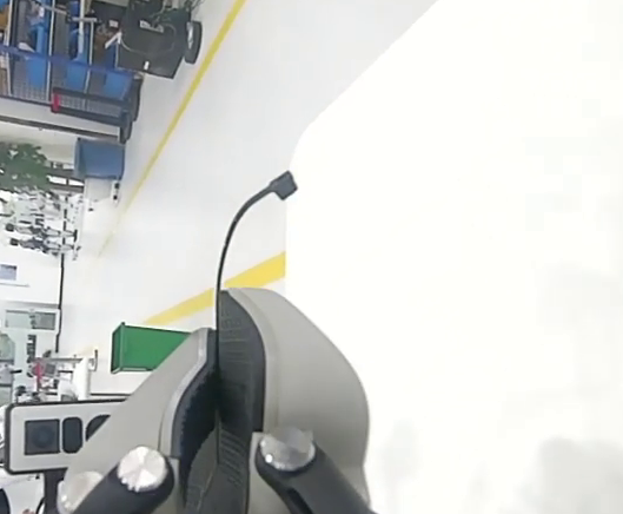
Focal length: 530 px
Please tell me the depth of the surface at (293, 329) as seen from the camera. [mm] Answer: 112 mm
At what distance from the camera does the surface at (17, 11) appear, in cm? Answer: 405 cm
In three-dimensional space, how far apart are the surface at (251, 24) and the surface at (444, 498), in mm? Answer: 2651 mm
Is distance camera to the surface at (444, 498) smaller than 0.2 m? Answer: no
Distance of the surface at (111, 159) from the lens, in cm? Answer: 519 cm
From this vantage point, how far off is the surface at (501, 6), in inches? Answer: 14 in
